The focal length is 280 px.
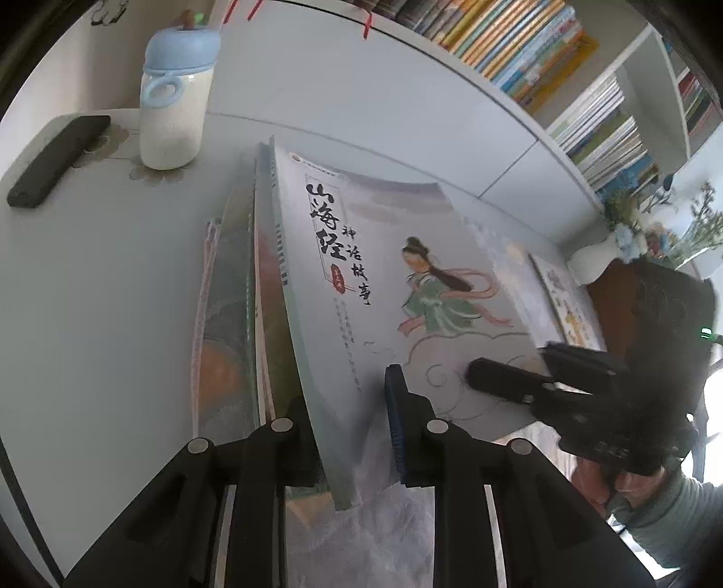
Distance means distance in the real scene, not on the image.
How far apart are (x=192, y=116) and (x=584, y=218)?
801 millimetres

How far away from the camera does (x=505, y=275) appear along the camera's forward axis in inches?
14.46

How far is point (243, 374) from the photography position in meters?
0.157

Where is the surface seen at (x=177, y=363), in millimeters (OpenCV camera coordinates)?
(-113, 38, 143)

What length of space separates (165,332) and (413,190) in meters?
0.229

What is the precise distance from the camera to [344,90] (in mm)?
276

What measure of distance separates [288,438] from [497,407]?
0.122m

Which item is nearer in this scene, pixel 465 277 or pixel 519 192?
pixel 465 277

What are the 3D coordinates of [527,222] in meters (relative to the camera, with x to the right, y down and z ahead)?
(0.383, -0.182, 0.535)

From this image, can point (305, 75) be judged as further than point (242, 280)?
Yes

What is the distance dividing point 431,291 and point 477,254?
0.188 feet

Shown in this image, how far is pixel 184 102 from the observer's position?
149mm

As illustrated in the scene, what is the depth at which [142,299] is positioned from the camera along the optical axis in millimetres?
149

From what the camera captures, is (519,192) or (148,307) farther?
(519,192)

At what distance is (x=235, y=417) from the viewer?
0.142 meters

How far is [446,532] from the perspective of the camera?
0.041 meters

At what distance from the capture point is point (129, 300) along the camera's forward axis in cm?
14.3
